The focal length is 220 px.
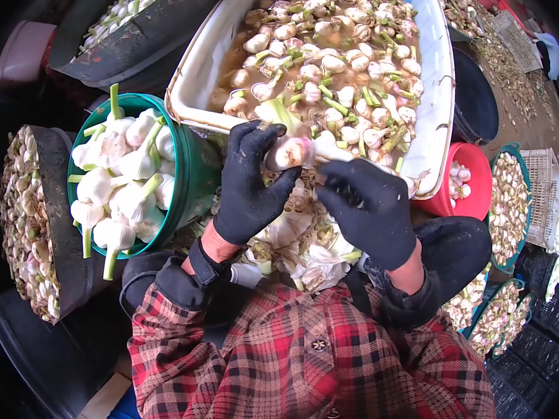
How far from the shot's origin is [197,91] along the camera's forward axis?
0.333 m

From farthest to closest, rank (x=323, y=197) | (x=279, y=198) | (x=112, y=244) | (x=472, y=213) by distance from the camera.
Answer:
(x=472, y=213), (x=112, y=244), (x=279, y=198), (x=323, y=197)

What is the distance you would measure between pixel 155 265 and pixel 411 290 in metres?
0.348

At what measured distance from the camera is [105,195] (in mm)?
264

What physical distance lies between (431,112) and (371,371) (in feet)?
1.505

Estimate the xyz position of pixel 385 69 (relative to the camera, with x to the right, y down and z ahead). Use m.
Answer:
(0.243, -0.328, 0.375)

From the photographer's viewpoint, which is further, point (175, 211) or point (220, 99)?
point (220, 99)

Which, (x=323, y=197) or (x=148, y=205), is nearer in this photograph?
(x=323, y=197)

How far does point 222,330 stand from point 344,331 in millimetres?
242

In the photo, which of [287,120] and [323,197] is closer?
[323,197]

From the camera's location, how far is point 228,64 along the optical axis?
1.246 ft

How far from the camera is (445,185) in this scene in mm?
431

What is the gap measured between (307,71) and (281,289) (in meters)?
0.447

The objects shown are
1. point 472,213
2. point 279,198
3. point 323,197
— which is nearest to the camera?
point 323,197

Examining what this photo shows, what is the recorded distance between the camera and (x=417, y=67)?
0.357 m

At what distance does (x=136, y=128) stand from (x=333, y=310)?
37.6 centimetres

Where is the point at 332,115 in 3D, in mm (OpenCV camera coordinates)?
(103, -184, 381)

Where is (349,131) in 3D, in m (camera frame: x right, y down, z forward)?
(0.135, -0.152, 0.383)

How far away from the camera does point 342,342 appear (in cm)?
19.6

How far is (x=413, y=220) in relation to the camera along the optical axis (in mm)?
678

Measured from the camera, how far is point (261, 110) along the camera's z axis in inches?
8.70

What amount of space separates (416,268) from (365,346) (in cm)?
10.4

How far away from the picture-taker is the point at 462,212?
1.774ft
